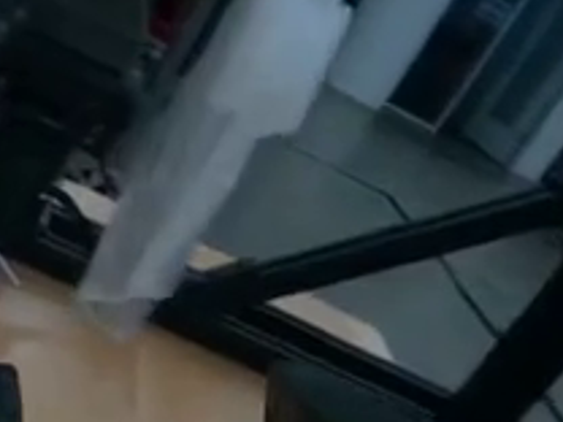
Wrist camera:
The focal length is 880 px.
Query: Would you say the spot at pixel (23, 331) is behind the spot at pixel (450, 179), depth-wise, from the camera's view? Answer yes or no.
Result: no
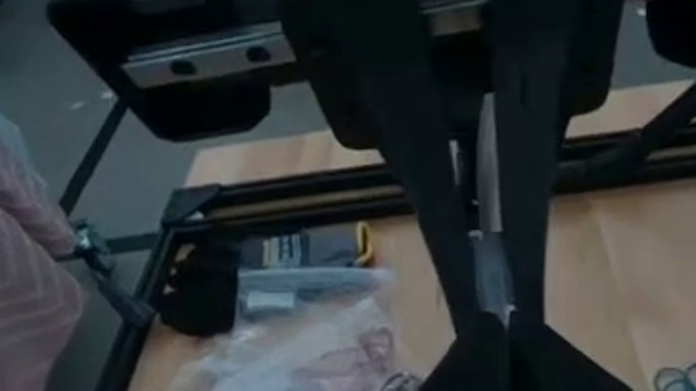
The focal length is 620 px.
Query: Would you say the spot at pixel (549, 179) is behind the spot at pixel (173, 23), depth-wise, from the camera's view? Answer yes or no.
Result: no
